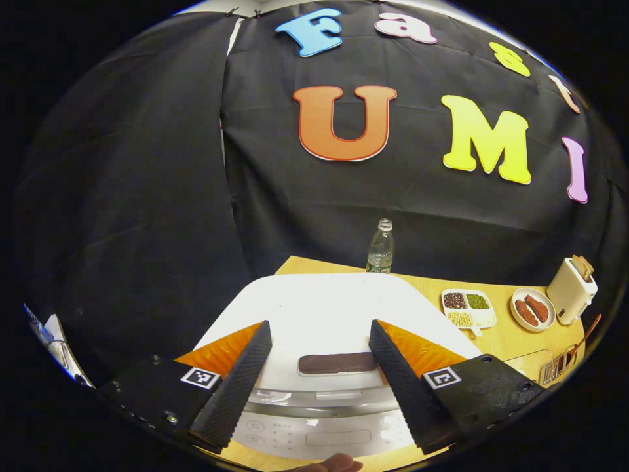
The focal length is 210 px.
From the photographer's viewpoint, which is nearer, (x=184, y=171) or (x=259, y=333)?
(x=259, y=333)

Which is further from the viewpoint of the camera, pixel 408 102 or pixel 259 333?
pixel 408 102

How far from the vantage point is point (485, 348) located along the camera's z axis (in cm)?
28.3

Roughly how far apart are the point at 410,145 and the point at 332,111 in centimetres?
27.6

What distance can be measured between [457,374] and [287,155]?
708mm

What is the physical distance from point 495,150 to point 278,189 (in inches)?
30.17

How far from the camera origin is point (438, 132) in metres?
0.488

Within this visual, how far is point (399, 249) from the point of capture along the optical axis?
0.676m

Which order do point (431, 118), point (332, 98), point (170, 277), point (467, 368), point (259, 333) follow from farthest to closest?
point (170, 277)
point (332, 98)
point (431, 118)
point (259, 333)
point (467, 368)

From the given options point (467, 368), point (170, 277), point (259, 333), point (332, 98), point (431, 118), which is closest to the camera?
point (467, 368)

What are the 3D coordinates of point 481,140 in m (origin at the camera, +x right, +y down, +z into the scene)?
(0.524, -0.352, 0.436)

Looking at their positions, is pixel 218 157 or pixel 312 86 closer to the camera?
pixel 312 86

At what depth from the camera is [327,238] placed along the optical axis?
72.5 centimetres

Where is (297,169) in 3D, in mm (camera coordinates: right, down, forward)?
(-57, -247, 653)

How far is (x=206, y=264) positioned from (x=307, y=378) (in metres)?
0.719

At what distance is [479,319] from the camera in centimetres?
35.8

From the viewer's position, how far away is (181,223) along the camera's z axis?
0.599 m

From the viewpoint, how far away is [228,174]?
68.7cm

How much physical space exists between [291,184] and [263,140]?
0.667 ft

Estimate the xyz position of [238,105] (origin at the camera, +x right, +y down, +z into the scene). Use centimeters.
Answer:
(-27.9, -52.5, 57.0)

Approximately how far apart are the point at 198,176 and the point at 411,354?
0.743 m

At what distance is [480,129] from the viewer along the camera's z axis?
0.421m

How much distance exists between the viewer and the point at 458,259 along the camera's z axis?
621 millimetres
